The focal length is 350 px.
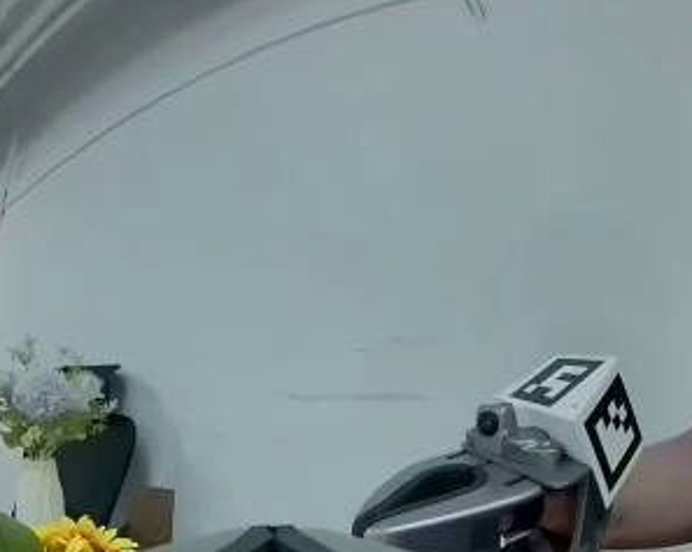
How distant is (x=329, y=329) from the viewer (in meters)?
0.771

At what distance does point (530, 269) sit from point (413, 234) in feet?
0.802

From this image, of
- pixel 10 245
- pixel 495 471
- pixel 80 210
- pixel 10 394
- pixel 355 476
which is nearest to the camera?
pixel 495 471

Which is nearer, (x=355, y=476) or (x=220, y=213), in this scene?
(x=355, y=476)

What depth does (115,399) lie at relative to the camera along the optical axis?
89.6 cm

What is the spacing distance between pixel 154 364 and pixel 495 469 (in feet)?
3.124

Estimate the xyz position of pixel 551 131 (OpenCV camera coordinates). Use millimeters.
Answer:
(453, -327, 756)

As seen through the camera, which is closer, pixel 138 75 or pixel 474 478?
pixel 474 478

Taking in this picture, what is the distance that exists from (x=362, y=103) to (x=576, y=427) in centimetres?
91.6

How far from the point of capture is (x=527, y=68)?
81.2cm

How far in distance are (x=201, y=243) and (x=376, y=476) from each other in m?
0.758

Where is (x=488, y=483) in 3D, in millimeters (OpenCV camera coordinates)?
(90, 117, 185)

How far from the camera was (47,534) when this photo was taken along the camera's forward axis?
0.207 m

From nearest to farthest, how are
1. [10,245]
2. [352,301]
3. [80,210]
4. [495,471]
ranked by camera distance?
1. [495,471]
2. [352,301]
3. [80,210]
4. [10,245]

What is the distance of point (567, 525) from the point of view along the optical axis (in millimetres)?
163

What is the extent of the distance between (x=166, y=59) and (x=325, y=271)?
1.238 meters

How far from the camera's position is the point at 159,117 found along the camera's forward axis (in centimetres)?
119.1

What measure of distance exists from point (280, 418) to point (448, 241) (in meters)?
0.530

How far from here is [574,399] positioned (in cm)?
18.9

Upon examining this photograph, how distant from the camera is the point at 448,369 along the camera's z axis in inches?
26.67

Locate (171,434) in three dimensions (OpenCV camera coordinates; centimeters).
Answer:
(-46.8, 42.3, 80.6)

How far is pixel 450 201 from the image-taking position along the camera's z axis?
776 millimetres

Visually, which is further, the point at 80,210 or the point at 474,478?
the point at 80,210
